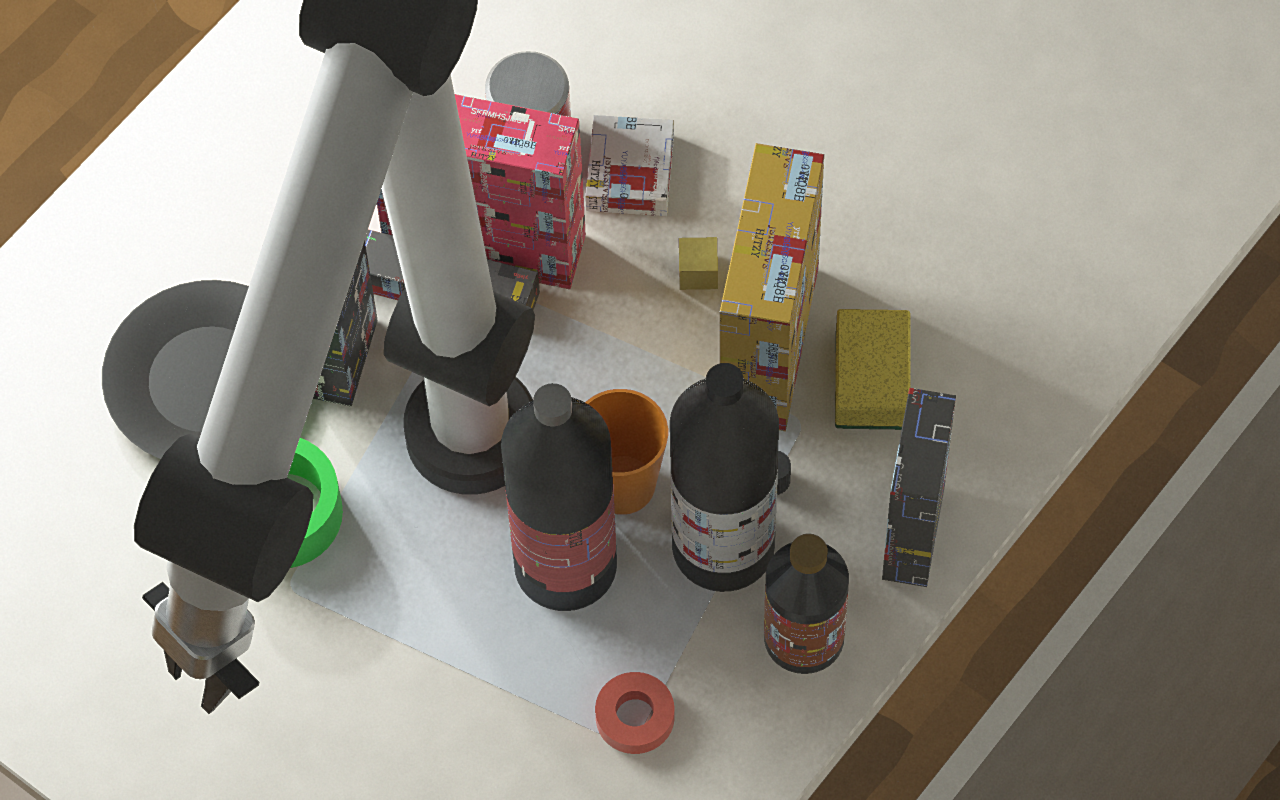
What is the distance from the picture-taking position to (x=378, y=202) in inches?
133.31

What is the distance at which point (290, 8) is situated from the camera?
358.3 centimetres

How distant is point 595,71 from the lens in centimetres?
354.7

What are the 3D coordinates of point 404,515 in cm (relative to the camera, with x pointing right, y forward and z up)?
(-20.2, 335.0, -9.9)

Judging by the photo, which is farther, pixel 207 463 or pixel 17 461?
pixel 17 461

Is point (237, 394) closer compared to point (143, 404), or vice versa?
point (237, 394)

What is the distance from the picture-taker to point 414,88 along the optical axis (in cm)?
269.0

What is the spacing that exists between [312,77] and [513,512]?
22.41 inches

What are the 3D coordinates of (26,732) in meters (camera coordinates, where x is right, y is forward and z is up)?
(-0.514, 3.266, -0.278)

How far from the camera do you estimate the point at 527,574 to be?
326.8 centimetres

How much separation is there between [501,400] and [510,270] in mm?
167

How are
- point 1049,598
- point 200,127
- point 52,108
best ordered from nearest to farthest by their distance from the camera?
point 200,127 → point 1049,598 → point 52,108

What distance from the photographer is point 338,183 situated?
2.685 m

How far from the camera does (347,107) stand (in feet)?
8.795

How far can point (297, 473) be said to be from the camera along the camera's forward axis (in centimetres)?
336.4

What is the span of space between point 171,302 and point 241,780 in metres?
0.451

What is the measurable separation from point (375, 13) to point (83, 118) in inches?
76.41
